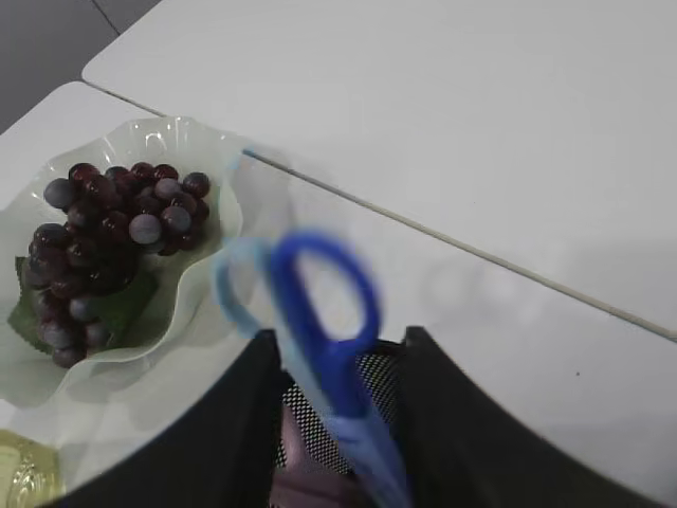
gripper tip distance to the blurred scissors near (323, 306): 19.4 centimetres.
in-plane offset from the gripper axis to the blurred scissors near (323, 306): Left: 0.5 centimetres; down: 9.6 centimetres.
